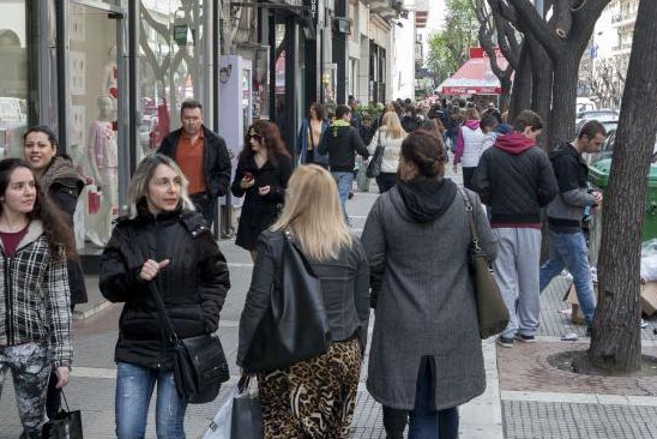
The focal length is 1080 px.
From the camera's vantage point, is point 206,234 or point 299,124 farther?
point 299,124

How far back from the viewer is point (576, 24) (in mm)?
12114

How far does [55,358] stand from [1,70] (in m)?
4.56

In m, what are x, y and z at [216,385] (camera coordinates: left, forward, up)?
(0.48, 4.60, -0.71)

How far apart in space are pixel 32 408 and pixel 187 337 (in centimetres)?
96

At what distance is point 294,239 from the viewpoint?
4.64 m

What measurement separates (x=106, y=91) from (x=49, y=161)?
4571 millimetres

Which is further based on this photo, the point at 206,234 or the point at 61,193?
the point at 61,193

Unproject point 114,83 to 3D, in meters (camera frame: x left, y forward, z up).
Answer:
(2.23, 11.21, 1.42)

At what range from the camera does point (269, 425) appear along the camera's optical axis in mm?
4731

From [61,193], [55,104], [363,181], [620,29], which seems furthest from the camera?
[620,29]

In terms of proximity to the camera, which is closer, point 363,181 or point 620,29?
point 363,181

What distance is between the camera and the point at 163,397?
4649mm

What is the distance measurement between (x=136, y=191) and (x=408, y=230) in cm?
123

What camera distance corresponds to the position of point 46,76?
362 inches

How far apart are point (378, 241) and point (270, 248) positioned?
598 millimetres

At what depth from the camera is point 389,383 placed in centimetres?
496

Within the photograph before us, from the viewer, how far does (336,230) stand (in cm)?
468

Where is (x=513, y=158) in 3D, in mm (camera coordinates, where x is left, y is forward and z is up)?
(-1401, 8164, 458)

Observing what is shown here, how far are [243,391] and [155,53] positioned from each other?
8.31 m

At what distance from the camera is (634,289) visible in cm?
775

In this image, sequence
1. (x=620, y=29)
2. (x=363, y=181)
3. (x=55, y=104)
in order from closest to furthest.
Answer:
(x=55, y=104) → (x=363, y=181) → (x=620, y=29)

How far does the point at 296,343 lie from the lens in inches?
177
